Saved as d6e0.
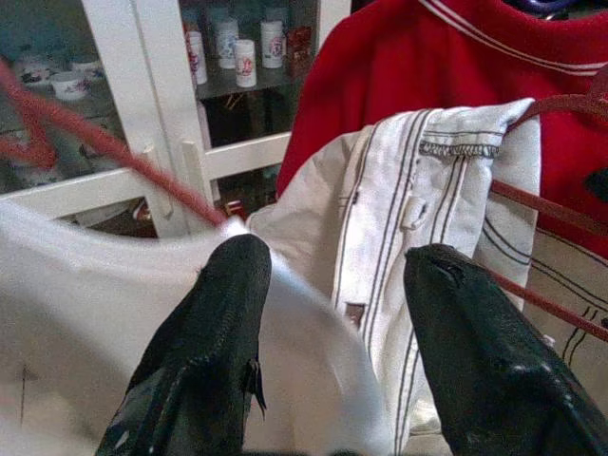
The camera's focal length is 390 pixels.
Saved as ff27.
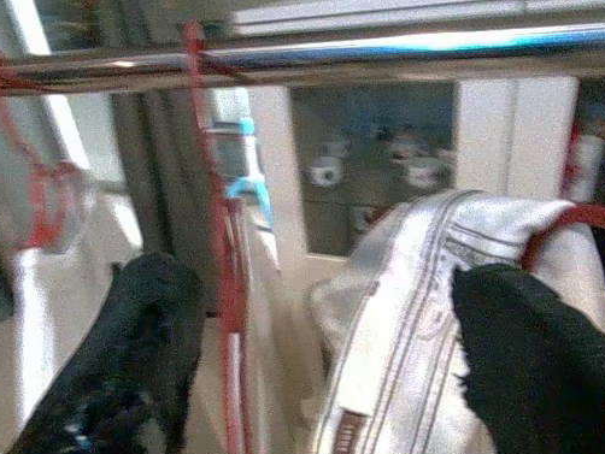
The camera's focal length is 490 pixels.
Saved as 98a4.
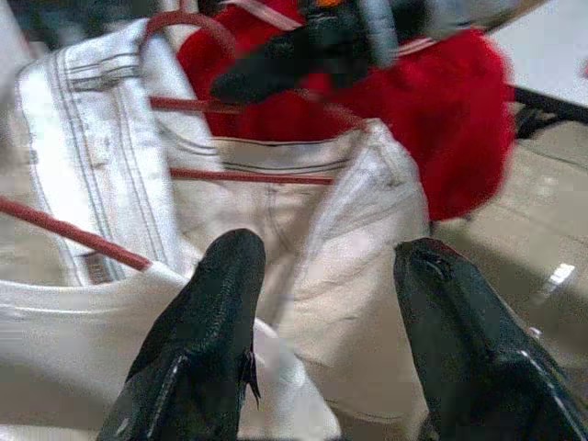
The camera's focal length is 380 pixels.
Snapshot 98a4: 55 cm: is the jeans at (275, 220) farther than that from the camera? nope
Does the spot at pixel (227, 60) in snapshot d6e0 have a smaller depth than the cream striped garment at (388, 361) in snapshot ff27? nope
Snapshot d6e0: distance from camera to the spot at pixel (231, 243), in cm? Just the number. 9.6
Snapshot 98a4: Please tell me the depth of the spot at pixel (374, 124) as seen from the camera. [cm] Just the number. 29.8
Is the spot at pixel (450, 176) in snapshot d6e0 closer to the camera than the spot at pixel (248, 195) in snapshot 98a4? yep
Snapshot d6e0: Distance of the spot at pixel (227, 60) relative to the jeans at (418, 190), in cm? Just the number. 64.4
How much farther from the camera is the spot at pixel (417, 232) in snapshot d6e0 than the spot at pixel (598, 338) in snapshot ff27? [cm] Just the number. 17.1
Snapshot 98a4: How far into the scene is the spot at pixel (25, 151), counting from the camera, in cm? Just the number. 24.4
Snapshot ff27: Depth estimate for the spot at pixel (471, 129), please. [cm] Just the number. 63.5
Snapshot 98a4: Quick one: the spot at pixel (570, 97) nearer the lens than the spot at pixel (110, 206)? nope
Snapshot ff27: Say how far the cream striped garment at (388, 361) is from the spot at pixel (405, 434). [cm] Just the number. 3.7
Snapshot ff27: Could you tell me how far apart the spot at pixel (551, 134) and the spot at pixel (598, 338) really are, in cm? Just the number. 60.1
